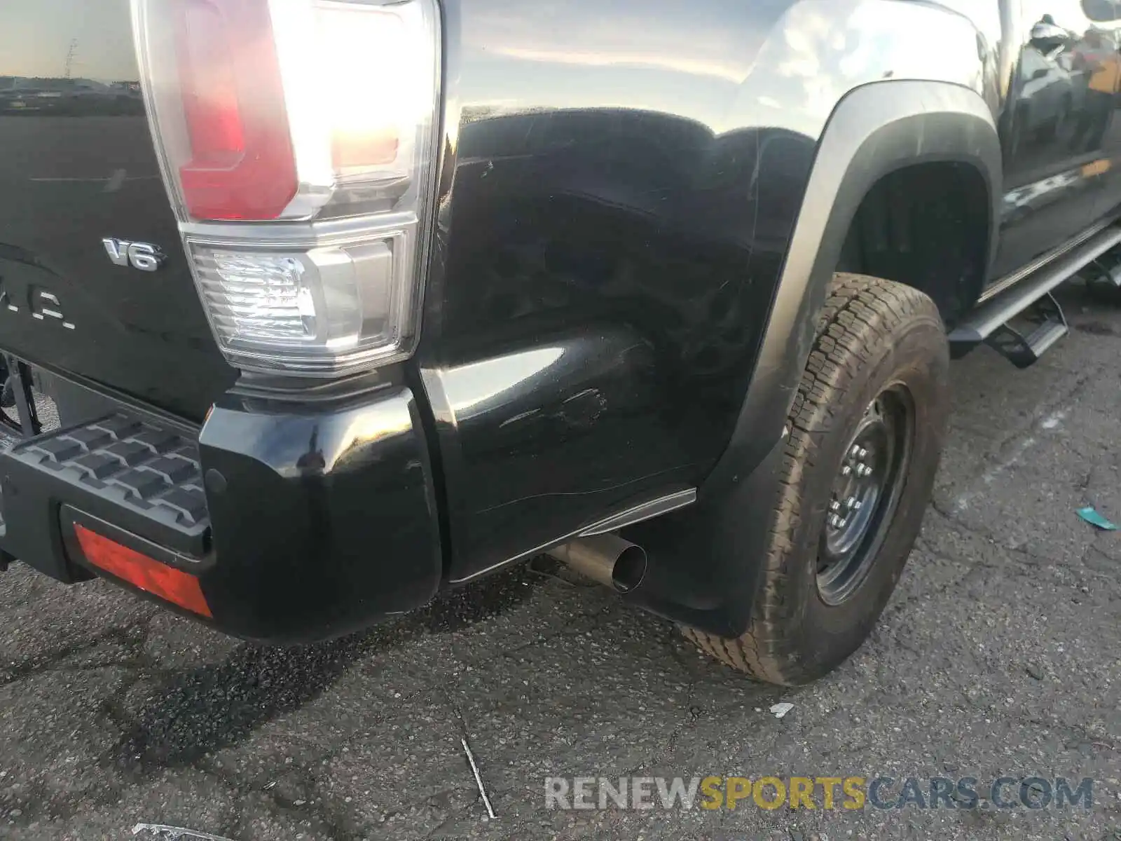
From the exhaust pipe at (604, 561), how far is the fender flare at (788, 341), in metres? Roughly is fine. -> 0.4 m
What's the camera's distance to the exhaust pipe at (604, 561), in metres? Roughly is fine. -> 1.8 m
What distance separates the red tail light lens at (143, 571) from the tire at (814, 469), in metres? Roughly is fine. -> 1.0 m
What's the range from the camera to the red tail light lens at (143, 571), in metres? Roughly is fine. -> 1.5 m
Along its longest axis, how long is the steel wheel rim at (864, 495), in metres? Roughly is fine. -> 0.4 m
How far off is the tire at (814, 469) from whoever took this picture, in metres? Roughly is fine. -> 1.9 m
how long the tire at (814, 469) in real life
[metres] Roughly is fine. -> 0.7 m
